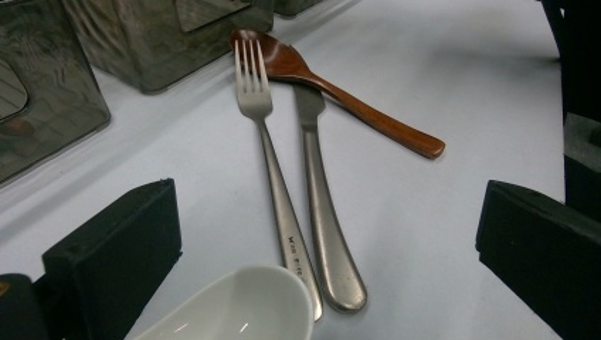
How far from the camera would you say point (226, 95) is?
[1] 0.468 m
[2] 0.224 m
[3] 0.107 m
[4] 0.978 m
2

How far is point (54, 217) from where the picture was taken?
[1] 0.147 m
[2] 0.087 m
1

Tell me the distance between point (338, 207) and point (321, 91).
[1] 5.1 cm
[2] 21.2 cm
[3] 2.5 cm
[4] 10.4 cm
4

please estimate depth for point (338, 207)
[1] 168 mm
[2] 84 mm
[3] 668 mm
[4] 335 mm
1

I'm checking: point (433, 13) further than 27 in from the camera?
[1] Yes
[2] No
2

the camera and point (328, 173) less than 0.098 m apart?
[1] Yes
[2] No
2

